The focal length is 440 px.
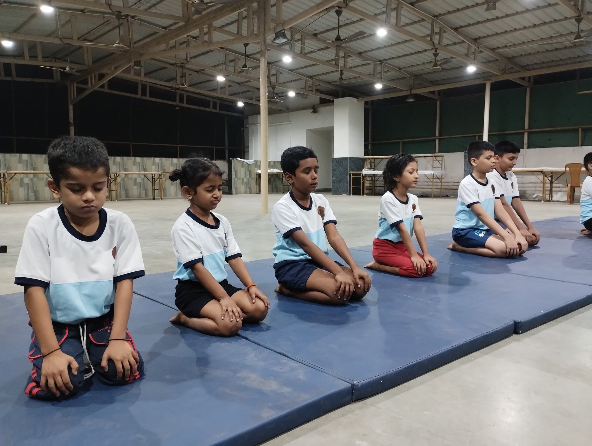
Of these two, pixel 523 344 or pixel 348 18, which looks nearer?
pixel 523 344

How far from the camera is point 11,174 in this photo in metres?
11.9

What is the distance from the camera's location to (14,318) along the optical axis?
6.86 feet

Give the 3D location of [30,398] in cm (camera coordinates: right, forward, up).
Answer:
(-81, 133, -54)

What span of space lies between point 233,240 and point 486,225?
2.47 metres

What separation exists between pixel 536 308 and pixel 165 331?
5.99 feet

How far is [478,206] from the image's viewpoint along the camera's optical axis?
364 cm

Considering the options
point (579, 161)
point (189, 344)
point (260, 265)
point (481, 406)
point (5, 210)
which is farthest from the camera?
point (579, 161)

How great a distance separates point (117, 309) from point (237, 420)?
21.9 inches

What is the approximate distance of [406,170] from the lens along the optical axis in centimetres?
298

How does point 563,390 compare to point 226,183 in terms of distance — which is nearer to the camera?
point 563,390

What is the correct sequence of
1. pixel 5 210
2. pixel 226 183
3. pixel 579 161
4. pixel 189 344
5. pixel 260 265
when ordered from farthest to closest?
pixel 226 183
pixel 579 161
pixel 5 210
pixel 260 265
pixel 189 344

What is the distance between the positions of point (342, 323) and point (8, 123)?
48.0 feet

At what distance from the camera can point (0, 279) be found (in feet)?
9.99

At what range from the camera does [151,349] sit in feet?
5.68

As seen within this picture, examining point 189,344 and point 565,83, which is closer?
point 189,344

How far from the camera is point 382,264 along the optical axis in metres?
3.17

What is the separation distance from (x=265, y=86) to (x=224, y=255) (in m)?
6.60

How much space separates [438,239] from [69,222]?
395 centimetres

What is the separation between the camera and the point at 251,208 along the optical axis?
9734 mm

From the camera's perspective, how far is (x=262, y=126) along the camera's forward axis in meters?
8.15

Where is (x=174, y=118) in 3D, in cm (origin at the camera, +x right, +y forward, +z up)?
(-473, 1688, 404)

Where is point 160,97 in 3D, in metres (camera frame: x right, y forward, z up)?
(-5.18, 16.62, 4.80)
